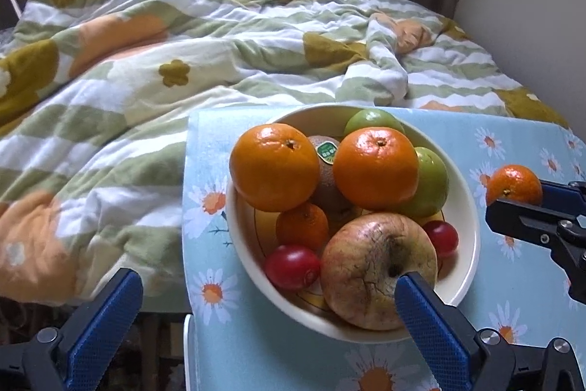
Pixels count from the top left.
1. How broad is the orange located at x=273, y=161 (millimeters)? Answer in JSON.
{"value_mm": 54}
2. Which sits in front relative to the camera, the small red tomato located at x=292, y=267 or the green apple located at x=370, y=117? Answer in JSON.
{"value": "small red tomato"}
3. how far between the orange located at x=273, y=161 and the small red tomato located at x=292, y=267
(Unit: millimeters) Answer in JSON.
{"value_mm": 62}
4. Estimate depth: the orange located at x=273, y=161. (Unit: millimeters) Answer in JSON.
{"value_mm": 173}
